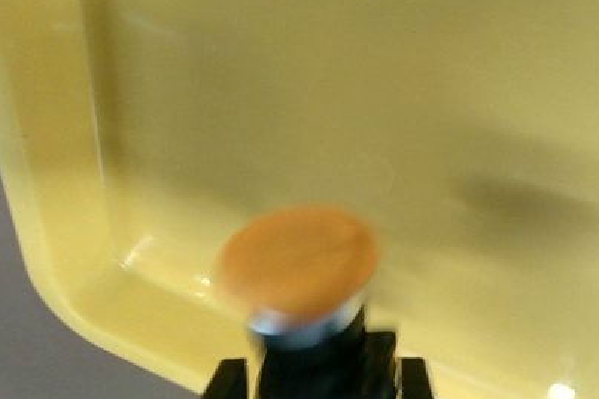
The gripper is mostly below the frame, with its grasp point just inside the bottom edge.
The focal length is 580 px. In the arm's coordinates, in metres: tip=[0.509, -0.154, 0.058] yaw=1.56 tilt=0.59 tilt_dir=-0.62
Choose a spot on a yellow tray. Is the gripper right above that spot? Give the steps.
Yellow tray: pixel (529, 42)
Going straight down, the gripper lands at: (321, 387)
Gap right in the picture ≈ 0.037 m
Gap up in the picture ≈ 0.084 m
Picture right, in the arm's axes = (cos(yaw), sin(yaw)) = (cos(1.56), sin(1.56)) = (0.011, 1.000)
Picture up, in the arm's axes = (-sin(yaw), cos(yaw)) = (-1.000, 0.011)
Move = gap right × picture right + gap up × picture up = 0.037 × (0.011, 1.000) + 0.084 × (-1.000, 0.011) = (-0.084, 0.038) m
Target = tip + move = (0.509, -0.154) + (-0.084, 0.038) = (0.425, -0.116) m
Length of the move = √((-0.084)² + 0.038²) = 0.092 m
Lined up (within 0.02 m)? 0.092 ≥ 0.02, so no
